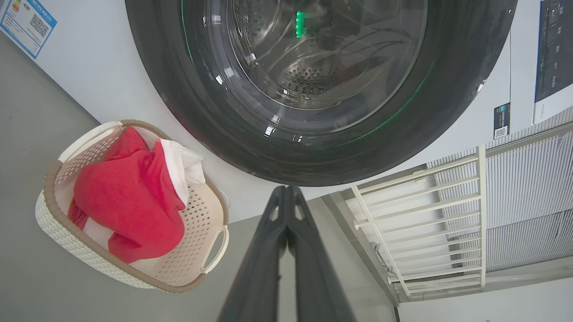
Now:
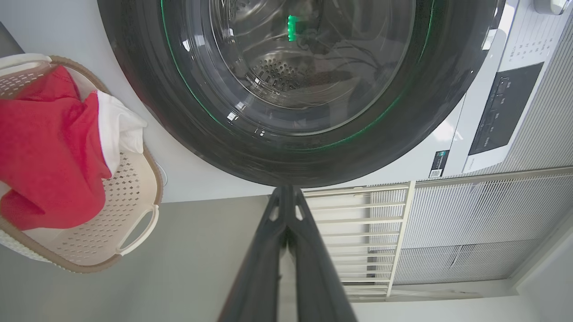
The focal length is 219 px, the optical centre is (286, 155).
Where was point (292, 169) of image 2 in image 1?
[341, 165]
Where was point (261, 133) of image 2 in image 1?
[299, 139]
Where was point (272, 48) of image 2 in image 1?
[294, 59]
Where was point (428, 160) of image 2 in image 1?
[487, 120]
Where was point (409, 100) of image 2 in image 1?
[445, 63]
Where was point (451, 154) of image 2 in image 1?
[514, 107]
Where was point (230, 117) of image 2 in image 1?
[268, 131]
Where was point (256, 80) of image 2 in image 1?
[284, 92]
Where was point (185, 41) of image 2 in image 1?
[217, 76]
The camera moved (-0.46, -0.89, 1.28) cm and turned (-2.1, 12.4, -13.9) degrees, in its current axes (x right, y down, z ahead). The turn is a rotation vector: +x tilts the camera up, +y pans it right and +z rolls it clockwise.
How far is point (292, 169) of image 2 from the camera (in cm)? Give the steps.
In image 1: (341, 165)
Lens distortion: small
Corrected for the turn = (341, 165) rotated by (2.1, -12.4, 13.9) degrees = (290, 164)
Disparity in y = 164 − 169 = -5 px, too small to triangulate
Depth ≈ 40.2 cm
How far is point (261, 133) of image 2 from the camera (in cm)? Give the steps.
In image 1: (299, 139)
Lens distortion: small
Corrected for the turn = (299, 139) rotated by (2.1, -12.4, 13.9) degrees = (256, 129)
Disparity in x = 256 − 261 = -5 px, too small to triangulate
Depth ≈ 38.5 cm
